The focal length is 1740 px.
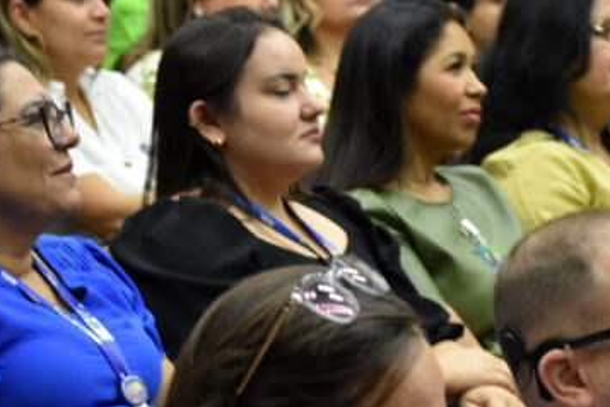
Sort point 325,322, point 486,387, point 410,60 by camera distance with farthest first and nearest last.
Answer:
point 410,60 > point 486,387 > point 325,322

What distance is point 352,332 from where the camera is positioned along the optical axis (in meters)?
1.38

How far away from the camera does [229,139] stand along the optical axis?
2.80 metres

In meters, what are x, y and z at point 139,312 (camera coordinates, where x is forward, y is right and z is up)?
(2.59, -0.24, -0.16)

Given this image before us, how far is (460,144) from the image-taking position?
10.6 feet

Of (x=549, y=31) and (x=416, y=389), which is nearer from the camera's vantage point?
(x=416, y=389)

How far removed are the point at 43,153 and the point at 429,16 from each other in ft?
3.58

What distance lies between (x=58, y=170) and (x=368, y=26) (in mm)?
1011

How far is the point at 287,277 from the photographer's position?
1.42 m

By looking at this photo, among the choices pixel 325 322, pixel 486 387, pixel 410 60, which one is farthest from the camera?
pixel 410 60

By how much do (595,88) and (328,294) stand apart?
2.36 metres

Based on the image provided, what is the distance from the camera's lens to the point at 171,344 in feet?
8.81

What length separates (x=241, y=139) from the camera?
2.79m

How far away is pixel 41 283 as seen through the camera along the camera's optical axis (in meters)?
2.47

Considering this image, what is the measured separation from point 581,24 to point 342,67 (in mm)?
646

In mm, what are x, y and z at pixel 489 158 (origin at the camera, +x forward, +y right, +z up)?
(3599, 382, 94)

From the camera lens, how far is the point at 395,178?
319cm

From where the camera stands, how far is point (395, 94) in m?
3.20

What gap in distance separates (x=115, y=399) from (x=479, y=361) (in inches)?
23.0

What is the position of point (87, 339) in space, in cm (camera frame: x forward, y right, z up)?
(238, -29, -18)

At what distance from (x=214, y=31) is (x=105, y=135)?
3.16ft

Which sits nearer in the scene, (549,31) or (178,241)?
(178,241)

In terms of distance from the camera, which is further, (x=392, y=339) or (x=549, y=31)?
(x=549, y=31)
